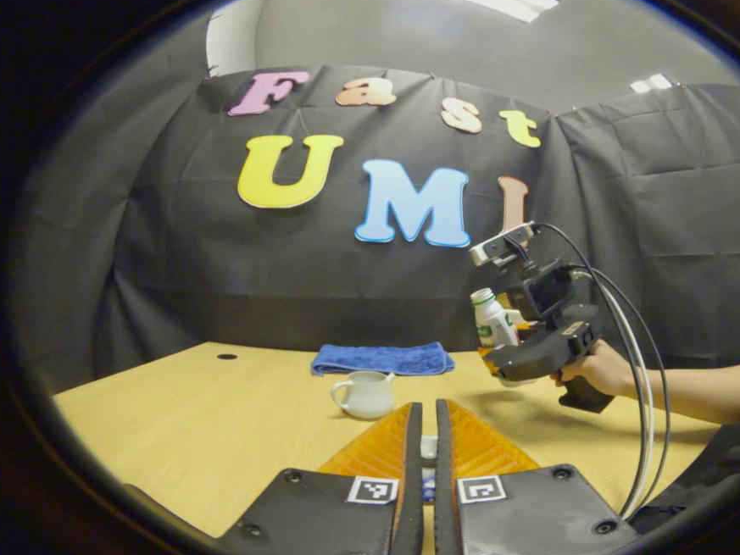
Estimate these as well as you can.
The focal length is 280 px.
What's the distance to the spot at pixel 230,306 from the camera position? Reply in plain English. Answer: Looking through the camera, the spot at pixel 230,306 is about 78.7 cm away.
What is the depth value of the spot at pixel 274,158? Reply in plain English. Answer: Seen from the camera, the spot at pixel 274,158 lies at a depth of 83.4 cm.
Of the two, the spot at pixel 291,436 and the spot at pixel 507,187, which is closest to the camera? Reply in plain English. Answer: Of the spot at pixel 291,436 and the spot at pixel 507,187, nearest the camera position is the spot at pixel 291,436.
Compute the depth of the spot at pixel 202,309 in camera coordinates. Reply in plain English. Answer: The estimated depth of the spot at pixel 202,309 from the camera is 77.9 cm.
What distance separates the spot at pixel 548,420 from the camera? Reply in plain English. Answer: The range from the camera to the spot at pixel 548,420 is 31.0 cm.
